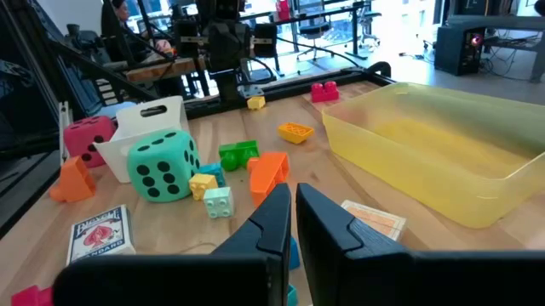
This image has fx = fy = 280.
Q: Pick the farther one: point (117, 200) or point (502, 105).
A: Point (117, 200)
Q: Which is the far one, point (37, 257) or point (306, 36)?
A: Point (306, 36)
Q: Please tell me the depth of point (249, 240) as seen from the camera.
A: 64 millimeters
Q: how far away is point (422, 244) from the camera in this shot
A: 266 millimeters
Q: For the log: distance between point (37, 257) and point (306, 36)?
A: 4818 millimeters
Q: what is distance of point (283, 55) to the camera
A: 4740 millimeters
